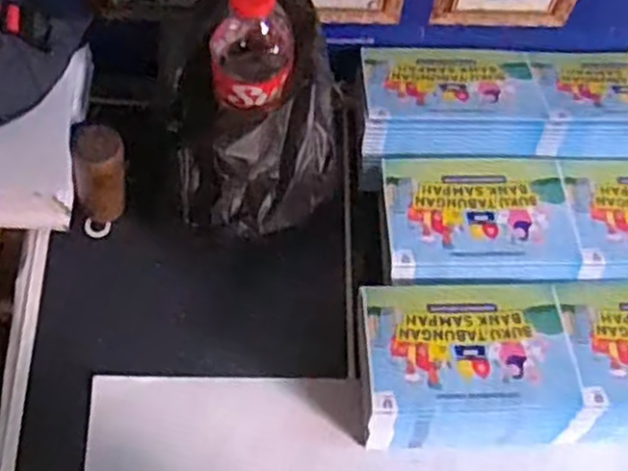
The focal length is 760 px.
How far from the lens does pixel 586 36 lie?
0.715 metres

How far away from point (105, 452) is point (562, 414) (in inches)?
13.95

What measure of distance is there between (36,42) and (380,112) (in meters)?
0.280

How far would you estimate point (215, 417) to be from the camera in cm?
61.3

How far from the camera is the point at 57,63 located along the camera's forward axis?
1.955ft

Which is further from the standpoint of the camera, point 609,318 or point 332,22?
point 332,22

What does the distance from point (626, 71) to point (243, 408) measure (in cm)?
46.1

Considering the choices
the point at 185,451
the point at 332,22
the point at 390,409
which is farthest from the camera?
the point at 332,22

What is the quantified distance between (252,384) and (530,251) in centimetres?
25.0

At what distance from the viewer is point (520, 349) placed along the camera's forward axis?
0.571 meters

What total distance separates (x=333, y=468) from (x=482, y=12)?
0.412 metres

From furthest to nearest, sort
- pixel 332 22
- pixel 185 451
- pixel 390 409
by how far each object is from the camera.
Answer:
pixel 332 22
pixel 185 451
pixel 390 409

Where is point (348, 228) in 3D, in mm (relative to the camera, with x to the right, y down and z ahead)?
(32, -6, 708)

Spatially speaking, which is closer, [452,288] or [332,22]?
[452,288]

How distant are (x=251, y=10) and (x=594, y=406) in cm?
37.7

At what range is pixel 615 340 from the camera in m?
0.581

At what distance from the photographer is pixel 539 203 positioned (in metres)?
0.637

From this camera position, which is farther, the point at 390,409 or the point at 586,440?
the point at 586,440

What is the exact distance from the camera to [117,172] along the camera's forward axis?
2.055 feet

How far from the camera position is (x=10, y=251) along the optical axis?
665 millimetres

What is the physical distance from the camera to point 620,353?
57.3cm

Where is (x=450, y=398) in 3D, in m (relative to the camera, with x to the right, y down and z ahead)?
(0.099, 0.118, 0.550)

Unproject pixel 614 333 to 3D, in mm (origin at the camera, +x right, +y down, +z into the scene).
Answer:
(232, 76, 585)
